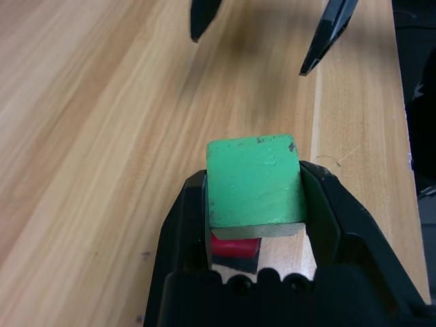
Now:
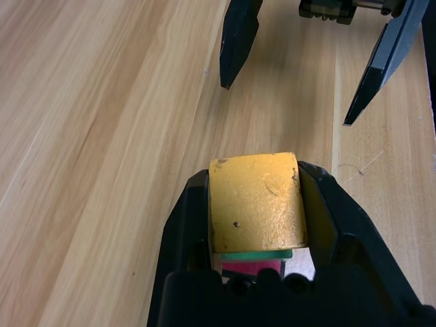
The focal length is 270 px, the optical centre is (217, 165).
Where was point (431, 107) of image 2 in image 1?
[404, 109]
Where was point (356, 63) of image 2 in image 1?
[336, 66]
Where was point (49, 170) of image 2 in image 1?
[15, 143]
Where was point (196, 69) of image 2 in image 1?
[182, 58]
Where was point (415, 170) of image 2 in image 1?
[389, 165]
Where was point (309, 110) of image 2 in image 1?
[290, 103]
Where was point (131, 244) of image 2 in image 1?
[97, 223]
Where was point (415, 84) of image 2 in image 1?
[389, 88]
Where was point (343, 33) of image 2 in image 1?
hidden
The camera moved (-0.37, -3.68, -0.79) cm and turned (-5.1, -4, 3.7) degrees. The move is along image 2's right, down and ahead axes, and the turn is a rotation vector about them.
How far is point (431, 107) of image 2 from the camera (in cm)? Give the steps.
Match in image 1: (404, 109)
Lens distortion: small
With the camera's turn undone = (404, 109) rotated by (5.1, 4, -3.7) degrees = (434, 66)
Shift in y = 66 - 107 = -41 px
Pixels from centre = 66 - 165 = -99 px
Depth = (focal length * move down - pixels from centre * move ahead) / shift = (270 * (-3.68) - (-99) * (-0.79)) / (-41) = (-993.6 - 78.21) / (-41) = -1071.81 / (-41) = 26.1 cm
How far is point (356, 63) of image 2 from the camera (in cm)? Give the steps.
Match in image 1: (336, 66)
Lens distortion: small
With the camera's turn undone = (336, 66) rotated by (5.1, 4, -3.7) degrees = (357, 25)
Shift in y = 25 - 63 = -38 px
Pixels from centre = 25 - 165 = -140 px
Depth = (focal length * move down - pixels from centre * move ahead) / shift = (270 * (-3.68) - (-140) * (-0.79)) / (-38) = (-993.6 - 110.6) / (-38) = -1104.2 / (-38) = 29.1 cm
